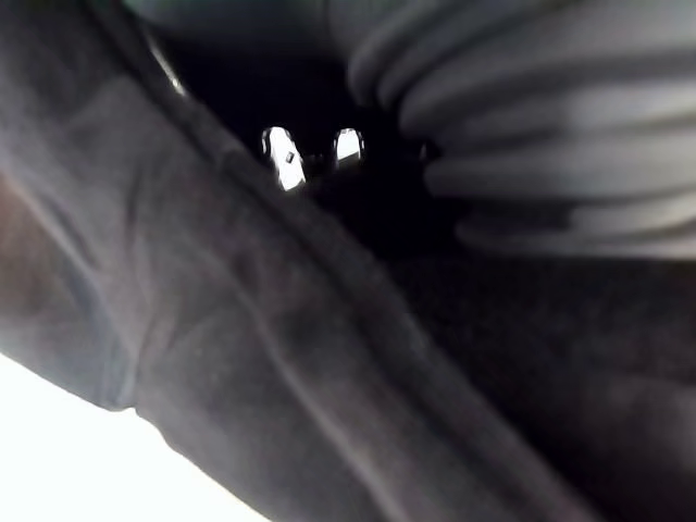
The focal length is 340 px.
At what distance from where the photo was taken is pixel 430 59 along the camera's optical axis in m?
0.07

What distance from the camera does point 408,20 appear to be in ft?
0.21

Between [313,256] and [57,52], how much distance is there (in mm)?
61

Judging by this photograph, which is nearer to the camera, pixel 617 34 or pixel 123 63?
pixel 123 63

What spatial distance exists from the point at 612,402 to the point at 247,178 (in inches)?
3.29

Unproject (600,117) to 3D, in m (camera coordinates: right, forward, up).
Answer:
(0.055, 0.076, 0.037)

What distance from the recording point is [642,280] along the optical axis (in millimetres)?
80

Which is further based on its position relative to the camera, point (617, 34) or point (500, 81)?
point (617, 34)

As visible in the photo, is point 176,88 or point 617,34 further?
point 617,34

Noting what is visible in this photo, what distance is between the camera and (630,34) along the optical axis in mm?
93

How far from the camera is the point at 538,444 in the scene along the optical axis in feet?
0.18

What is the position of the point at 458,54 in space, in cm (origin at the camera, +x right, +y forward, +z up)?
(1.9, 6.3, 4.3)

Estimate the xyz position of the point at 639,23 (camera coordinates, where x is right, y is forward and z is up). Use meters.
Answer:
(0.078, 0.091, 0.071)

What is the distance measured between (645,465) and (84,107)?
0.415ft

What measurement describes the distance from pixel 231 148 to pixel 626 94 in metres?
0.08

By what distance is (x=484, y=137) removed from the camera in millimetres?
70

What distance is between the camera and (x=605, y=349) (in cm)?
6.7

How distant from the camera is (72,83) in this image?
63mm

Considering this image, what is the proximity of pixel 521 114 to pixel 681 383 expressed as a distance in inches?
2.43

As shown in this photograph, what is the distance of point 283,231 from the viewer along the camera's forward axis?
0.06 m

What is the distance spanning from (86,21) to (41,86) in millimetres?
15
